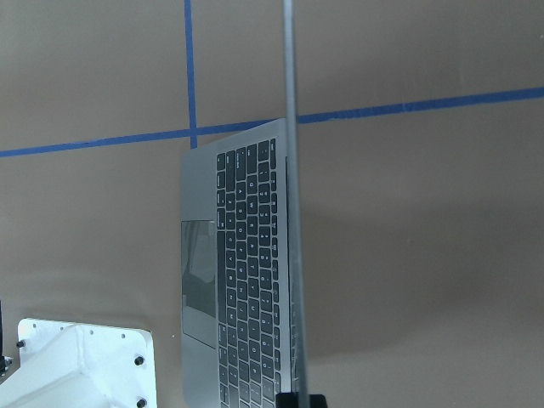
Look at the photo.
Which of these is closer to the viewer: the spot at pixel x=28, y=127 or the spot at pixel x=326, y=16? the spot at pixel x=326, y=16
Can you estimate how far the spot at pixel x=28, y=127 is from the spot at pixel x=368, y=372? about 61.9 centimetres
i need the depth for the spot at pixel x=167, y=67 about 52.5 centimetres
